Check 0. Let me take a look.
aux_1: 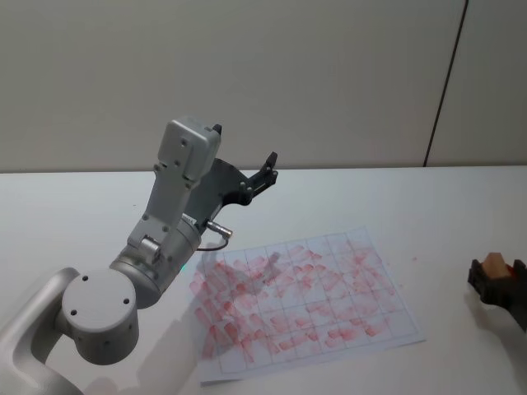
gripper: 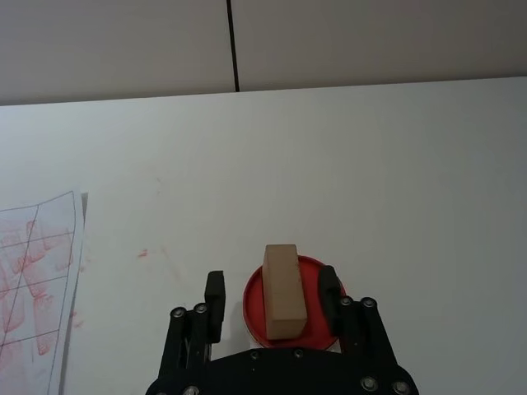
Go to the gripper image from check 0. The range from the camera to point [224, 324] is 206mm.
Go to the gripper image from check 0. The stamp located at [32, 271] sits 234mm from the camera.
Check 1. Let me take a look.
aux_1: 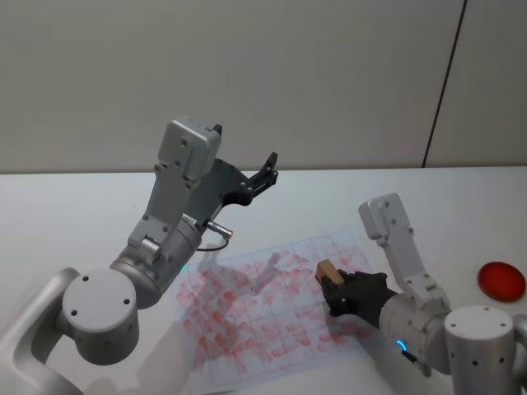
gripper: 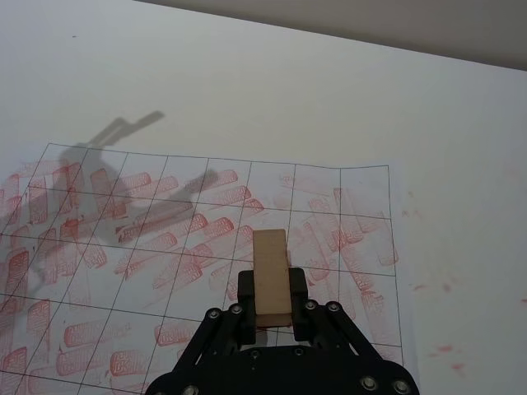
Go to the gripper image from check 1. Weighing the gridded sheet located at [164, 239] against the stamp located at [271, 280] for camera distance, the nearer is the stamp.
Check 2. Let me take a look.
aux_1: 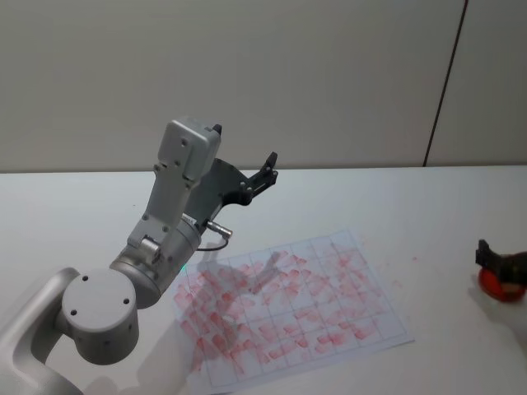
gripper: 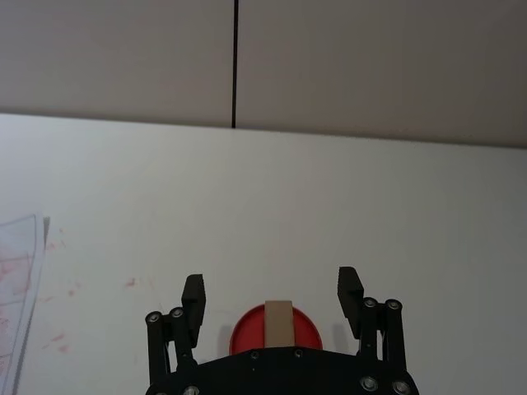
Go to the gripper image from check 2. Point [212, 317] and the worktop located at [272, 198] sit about 137mm from each other.
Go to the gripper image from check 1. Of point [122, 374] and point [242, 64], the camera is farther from point [242, 64].
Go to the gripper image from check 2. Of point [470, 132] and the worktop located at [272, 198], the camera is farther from point [470, 132].
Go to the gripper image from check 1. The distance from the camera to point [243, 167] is 242mm.
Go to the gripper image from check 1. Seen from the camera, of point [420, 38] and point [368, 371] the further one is point [420, 38].
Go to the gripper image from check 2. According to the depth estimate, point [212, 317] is 247mm from the camera.
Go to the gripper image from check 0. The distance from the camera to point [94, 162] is 311mm.
